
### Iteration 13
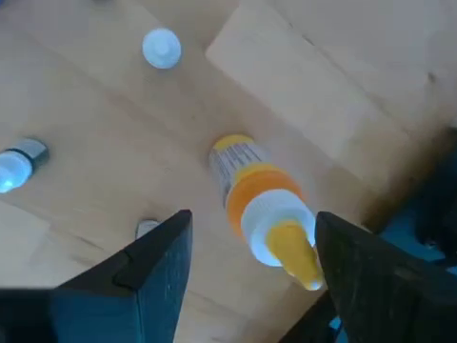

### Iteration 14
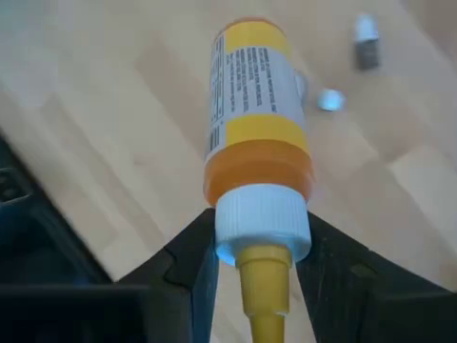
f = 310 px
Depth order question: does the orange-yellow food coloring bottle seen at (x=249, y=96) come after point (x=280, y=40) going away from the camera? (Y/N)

N

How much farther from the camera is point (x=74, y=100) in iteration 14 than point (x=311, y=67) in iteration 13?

155 mm

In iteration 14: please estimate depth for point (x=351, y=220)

approximately 311 mm

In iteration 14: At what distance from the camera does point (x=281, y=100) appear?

approximately 104 mm

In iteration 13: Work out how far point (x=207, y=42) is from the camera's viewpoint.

approximately 176 mm

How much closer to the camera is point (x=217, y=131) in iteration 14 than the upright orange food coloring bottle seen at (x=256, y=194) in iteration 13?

25 mm

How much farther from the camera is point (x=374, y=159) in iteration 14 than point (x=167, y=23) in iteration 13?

129 mm

